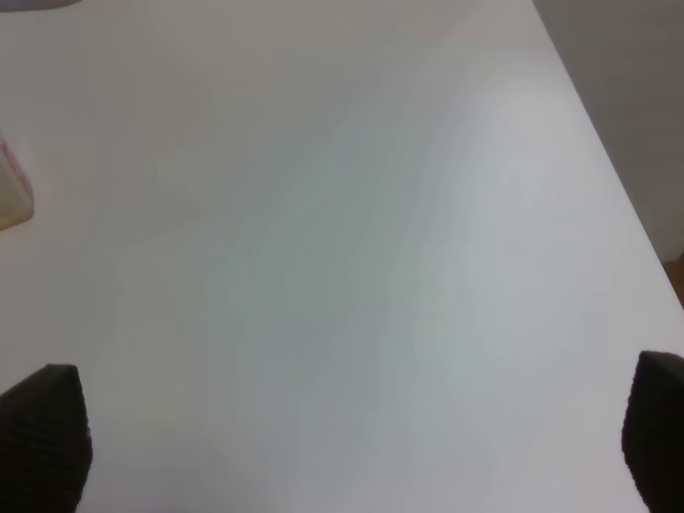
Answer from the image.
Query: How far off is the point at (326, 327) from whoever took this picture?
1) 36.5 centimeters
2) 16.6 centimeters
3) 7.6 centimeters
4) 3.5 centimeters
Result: 1
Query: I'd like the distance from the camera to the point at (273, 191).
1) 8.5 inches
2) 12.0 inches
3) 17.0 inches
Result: 3
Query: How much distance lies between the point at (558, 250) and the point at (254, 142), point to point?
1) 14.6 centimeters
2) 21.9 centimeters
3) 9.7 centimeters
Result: 2
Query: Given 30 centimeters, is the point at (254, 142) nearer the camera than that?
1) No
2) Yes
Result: 1
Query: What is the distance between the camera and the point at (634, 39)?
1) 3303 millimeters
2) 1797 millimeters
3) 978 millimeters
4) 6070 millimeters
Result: 3
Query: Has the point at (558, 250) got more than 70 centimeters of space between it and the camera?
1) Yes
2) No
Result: 2
